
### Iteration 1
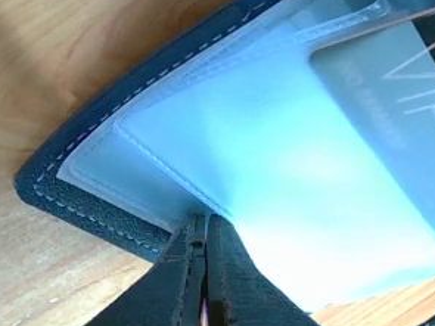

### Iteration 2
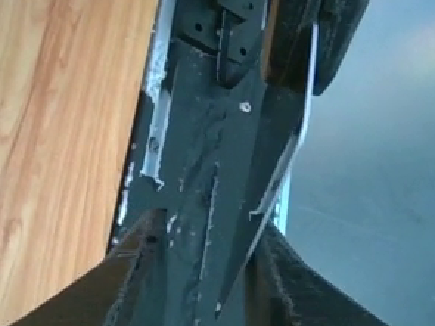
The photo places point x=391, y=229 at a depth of 0.532m.
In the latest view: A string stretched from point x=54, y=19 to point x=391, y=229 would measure 0.319m.
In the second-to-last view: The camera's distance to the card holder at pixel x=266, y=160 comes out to 0.136m.
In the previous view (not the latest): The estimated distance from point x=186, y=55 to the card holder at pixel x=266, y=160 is 0.030m.
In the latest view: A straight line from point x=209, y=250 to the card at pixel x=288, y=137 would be 0.290m long.
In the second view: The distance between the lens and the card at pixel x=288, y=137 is 0.126m.
